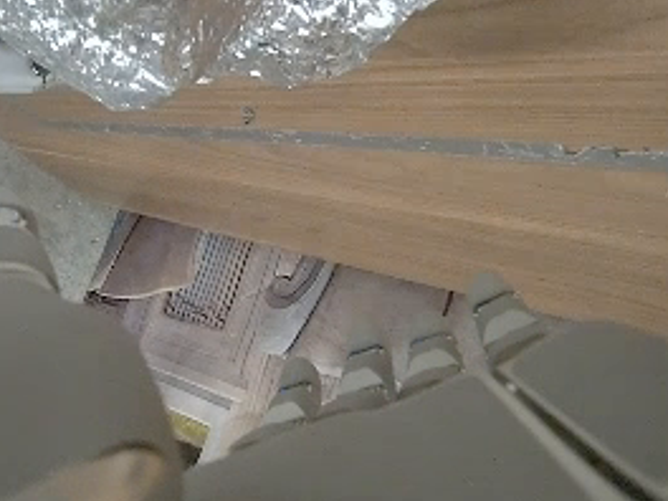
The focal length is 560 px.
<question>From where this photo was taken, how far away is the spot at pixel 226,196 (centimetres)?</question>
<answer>approx. 66.0 centimetres</answer>
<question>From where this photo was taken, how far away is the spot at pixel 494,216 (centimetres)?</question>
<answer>approx. 45.1 centimetres</answer>
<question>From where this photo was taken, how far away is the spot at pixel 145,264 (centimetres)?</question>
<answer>approx. 89.8 centimetres</answer>
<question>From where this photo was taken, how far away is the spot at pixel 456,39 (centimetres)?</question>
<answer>approx. 30.1 centimetres</answer>
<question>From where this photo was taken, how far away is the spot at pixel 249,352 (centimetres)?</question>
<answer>approx. 74.5 centimetres</answer>
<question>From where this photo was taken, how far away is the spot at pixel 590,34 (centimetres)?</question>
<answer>approx. 27.0 centimetres</answer>
